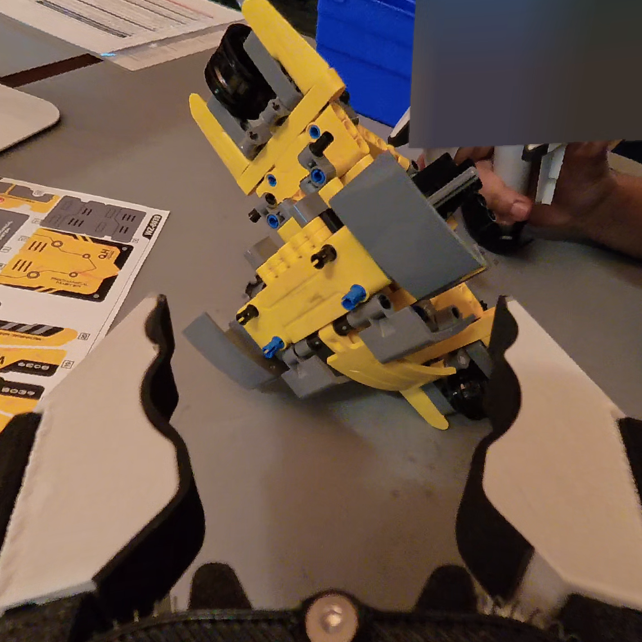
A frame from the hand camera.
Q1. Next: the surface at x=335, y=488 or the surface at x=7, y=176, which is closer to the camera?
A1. The surface at x=335, y=488.

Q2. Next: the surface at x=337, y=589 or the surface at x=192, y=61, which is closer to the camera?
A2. The surface at x=337, y=589.

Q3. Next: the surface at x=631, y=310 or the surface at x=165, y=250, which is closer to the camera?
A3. The surface at x=165, y=250.

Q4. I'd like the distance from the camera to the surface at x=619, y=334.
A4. ~12.6 inches.

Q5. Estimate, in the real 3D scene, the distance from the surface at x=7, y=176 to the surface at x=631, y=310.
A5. ~17.9 inches.

